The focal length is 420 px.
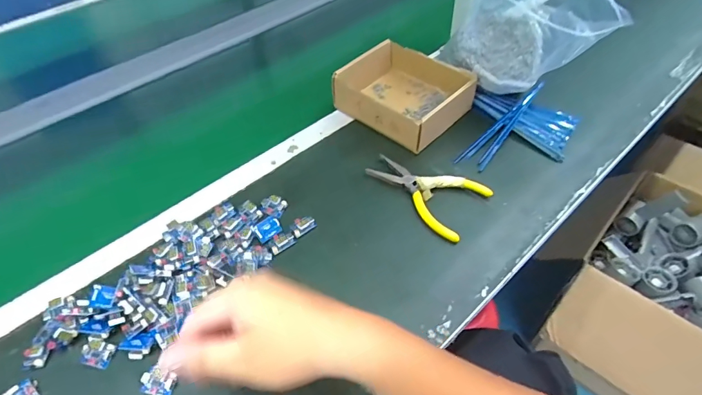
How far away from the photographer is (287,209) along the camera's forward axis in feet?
1.700

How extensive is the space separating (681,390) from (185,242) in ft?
3.369

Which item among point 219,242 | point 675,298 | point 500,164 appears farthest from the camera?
point 675,298

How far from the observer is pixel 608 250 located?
0.935 meters

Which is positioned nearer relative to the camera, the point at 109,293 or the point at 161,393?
the point at 161,393

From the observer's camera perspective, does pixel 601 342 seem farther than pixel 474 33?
Yes

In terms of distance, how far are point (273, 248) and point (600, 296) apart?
0.713 meters

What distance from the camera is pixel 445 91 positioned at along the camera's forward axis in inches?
25.28

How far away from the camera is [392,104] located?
0.643 metres

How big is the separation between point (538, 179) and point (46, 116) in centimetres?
85.8

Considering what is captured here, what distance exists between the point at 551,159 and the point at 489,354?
271 mm

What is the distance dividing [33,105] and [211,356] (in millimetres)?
734

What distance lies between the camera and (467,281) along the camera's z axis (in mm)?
452

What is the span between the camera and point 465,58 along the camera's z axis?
60.3 centimetres

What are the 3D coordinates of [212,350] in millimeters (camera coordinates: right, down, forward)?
(-98, 108, 297)

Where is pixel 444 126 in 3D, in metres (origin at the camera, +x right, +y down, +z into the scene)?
(0.130, -0.099, 0.590)

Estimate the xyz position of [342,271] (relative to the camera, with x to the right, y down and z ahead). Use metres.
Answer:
(-0.009, 0.081, 0.461)

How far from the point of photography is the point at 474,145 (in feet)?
1.900

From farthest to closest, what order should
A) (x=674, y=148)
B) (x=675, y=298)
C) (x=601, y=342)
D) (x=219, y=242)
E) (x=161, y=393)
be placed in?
(x=674, y=148) → (x=601, y=342) → (x=675, y=298) → (x=219, y=242) → (x=161, y=393)

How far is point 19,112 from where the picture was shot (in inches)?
30.18

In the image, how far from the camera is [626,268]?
0.876m

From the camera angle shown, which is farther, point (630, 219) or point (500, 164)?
point (630, 219)

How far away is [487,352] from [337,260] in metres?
0.203
